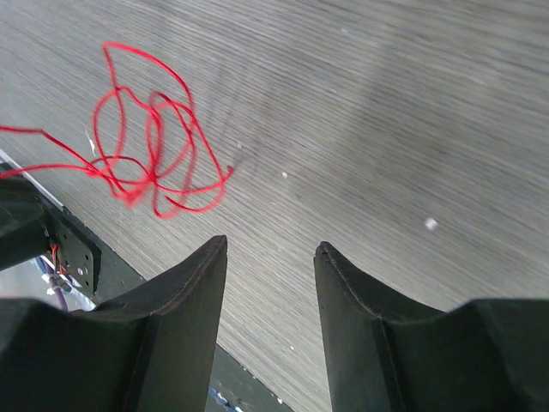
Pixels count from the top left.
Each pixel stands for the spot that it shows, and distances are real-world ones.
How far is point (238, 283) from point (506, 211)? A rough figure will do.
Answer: 17 centimeters.
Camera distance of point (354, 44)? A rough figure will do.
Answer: 15 centimeters.
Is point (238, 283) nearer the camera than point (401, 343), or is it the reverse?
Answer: Point (401, 343).
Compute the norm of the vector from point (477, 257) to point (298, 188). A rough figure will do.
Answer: 9 centimeters.
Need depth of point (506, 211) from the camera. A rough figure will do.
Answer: 14 centimeters.
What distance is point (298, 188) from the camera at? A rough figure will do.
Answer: 19 centimeters.
